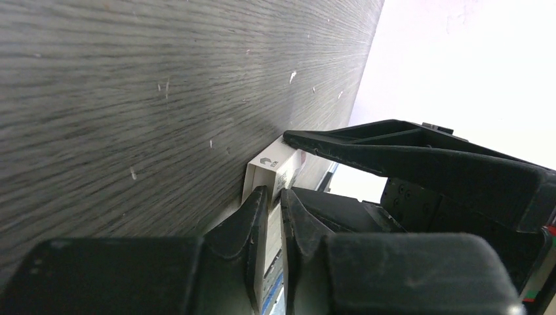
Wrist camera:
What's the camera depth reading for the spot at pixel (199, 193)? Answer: Roughly 10.5 centimetres from the viewpoint.
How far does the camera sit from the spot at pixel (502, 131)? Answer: Approximately 60.0 centimetres.
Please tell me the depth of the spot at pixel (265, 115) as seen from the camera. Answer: It's 14.4 centimetres away.
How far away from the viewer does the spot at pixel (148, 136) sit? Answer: 7.1 centimetres or so.
